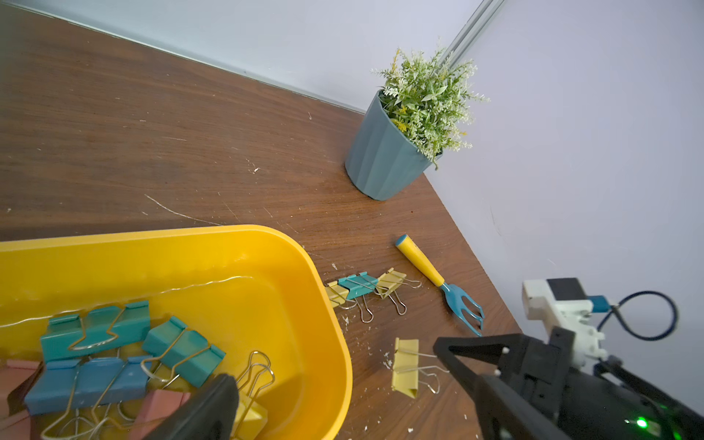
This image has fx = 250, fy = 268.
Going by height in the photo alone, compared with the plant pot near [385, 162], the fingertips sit lower.
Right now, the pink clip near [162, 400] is 156 mm from the gripper tips.
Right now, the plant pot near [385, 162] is 323 mm from the gripper tips.
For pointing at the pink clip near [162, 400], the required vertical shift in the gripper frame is down.
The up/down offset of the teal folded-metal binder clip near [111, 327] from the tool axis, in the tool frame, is 41 mm down.
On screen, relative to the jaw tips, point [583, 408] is lower.
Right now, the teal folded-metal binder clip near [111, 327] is 186 mm from the gripper tips.
